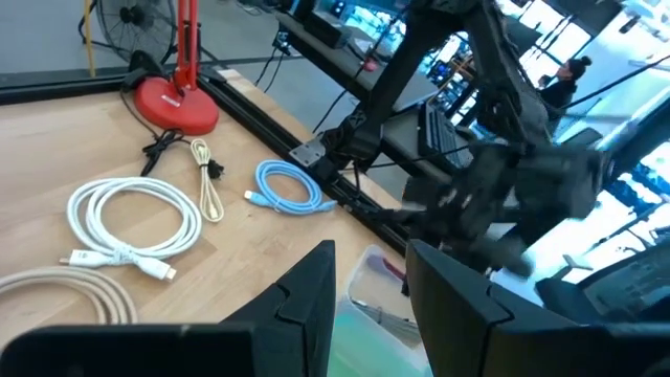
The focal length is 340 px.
### Between the surface at <318, 34> and the surface at <107, 263>, which is at greater depth?
the surface at <318, 34>

### the depth at the surface at <68, 133>? Measure in cm.
48.3 cm

### From the surface at <596, 301>, how far is the surface at <201, 190>? Measure in cm.
266.6 cm

### Which is closer: the surface at <129, 281>, the surface at <162, 51>?
the surface at <129, 281>

### I want to know how far the surface at <596, 301> is from the camera. Measure in cm.
222.4 cm

